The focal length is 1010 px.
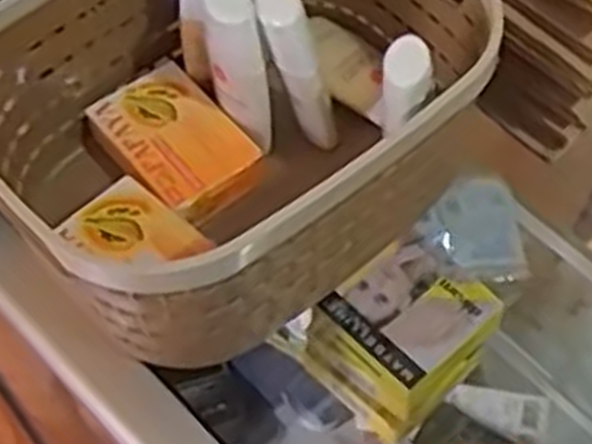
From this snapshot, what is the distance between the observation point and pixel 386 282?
2.013 ft

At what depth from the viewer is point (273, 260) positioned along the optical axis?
1.277ft

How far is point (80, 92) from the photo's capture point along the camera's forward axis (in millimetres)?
482

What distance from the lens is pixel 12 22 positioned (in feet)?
1.419

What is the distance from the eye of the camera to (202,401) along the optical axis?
1.822ft

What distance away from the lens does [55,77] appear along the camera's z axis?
1.534 feet

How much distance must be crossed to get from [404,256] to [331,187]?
260 mm

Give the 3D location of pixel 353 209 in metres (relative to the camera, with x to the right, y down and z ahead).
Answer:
(0.024, -0.005, 0.408)

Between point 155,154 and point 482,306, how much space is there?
237 mm

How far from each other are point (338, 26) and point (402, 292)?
0.568 ft

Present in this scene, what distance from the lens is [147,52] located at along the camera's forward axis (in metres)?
0.495

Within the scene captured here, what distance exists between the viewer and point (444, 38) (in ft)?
1.549

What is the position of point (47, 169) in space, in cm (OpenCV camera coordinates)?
(-11.6, -2.5, 49.0)

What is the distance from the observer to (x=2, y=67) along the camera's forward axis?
442mm

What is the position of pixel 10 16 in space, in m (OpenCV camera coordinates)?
(-0.116, -0.084, 0.431)
